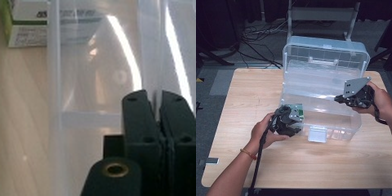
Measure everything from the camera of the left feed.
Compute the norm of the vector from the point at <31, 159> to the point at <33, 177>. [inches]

around 0.6 inches

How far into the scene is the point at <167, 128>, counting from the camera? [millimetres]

around 88 millimetres

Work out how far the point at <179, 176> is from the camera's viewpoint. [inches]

around 3.1 inches

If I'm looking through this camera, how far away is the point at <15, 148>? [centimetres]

around 26.4 centimetres

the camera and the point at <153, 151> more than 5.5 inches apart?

no

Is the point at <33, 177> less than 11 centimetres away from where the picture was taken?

no

